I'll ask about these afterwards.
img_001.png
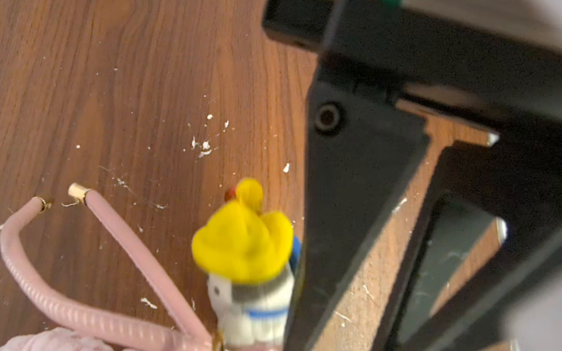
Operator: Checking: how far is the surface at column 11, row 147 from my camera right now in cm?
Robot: 23.4 cm.
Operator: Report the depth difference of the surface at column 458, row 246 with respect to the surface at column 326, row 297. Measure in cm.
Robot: 2.6 cm.
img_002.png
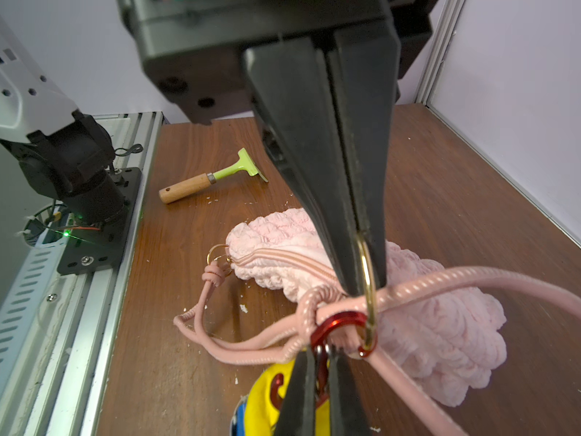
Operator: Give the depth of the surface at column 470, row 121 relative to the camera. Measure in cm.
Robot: 57.5 cm.
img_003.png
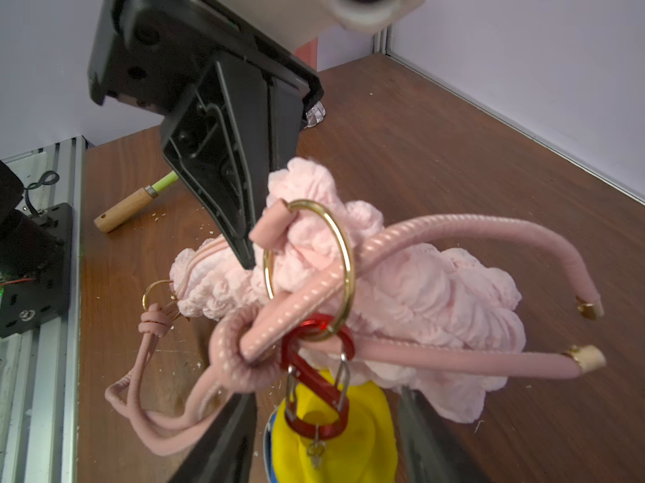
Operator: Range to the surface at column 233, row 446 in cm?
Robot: 7.7 cm.
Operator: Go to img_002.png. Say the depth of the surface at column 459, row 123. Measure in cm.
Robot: 60.7 cm.
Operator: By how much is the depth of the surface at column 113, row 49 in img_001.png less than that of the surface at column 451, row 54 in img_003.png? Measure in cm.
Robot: 28.6 cm.
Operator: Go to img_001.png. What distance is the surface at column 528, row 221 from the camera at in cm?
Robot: 8.3 cm.
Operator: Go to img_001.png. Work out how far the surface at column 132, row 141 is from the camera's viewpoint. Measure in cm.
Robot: 25.2 cm.
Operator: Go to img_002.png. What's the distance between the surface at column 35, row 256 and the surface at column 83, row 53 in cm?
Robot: 42.5 cm.
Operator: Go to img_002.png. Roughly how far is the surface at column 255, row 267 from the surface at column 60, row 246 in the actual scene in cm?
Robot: 32.5 cm.
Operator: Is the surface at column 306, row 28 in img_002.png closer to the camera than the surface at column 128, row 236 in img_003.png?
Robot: Yes.
